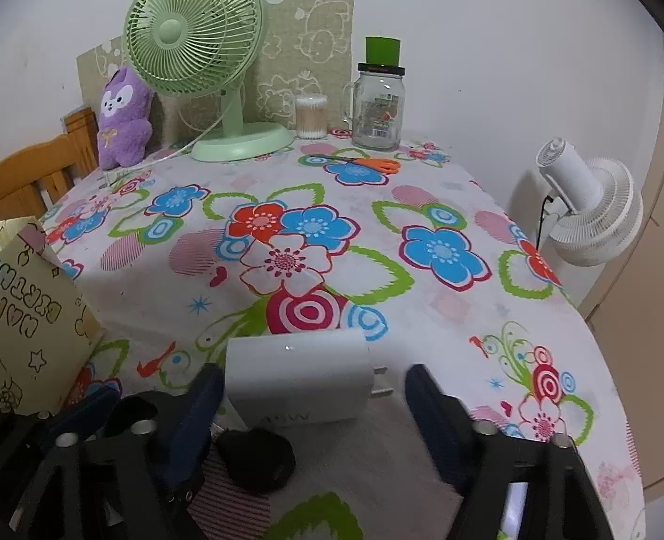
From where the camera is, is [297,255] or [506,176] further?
[506,176]

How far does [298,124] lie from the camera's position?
466 mm

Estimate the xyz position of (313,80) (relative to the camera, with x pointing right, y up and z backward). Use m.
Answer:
(-0.029, 0.362, -0.466)

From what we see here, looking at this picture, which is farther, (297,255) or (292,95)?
(292,95)

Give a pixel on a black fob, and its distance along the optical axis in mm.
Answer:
(260, 460), 104 mm

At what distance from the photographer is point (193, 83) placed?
0.959 feet

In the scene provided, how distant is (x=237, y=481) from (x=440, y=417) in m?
0.09

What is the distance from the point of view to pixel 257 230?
0.807 ft

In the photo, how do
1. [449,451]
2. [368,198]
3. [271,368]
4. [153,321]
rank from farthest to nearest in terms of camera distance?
[368,198]
[153,321]
[271,368]
[449,451]

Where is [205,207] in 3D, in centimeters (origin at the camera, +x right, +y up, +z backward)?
(-12.9, 6.6, -27.5)

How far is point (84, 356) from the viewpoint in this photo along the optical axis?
0.426 ft

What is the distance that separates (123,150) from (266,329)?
1.593 feet

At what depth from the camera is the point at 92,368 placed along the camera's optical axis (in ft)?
0.43

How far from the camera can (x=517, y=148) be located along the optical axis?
0.55 m

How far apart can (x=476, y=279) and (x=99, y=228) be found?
392mm

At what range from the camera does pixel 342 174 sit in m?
0.34

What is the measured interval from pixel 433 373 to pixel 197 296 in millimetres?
159

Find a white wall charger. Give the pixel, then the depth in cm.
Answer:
(302, 380), 9.9 cm

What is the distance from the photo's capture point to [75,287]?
0.12 metres
